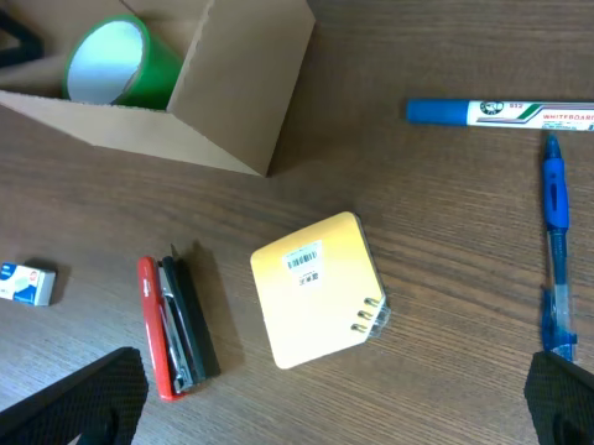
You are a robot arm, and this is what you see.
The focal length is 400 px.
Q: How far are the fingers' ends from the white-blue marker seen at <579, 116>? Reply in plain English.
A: I'd put it at 20.9 centimeters.
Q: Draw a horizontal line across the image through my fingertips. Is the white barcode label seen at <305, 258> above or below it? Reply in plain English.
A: In the image, the white barcode label seen at <305, 258> is above the fingertips.
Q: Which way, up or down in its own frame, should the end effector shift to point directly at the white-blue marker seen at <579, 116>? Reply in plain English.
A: For pointing at the white-blue marker seen at <579, 116>, the required vertical shift in the gripper's frame is up.
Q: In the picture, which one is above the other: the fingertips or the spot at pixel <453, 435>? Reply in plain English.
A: The fingertips appear above the spot at pixel <453, 435> in the picture.
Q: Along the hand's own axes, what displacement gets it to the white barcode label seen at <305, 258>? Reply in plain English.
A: You'd move 2.2 centimeters to the left, 5.8 centimeters down and 15.3 centimeters forward.
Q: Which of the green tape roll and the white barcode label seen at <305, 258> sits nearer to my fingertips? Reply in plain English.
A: It's the white barcode label.
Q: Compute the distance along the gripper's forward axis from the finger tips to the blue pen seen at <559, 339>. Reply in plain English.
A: That'd be 9.3 centimeters.
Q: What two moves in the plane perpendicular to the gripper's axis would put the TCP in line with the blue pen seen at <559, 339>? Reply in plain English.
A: Aligning the claw with the blue pen seen at <559, 339> in the end effector's frame takes 11.5 centimeters to the right and 7.1 centimeters down.
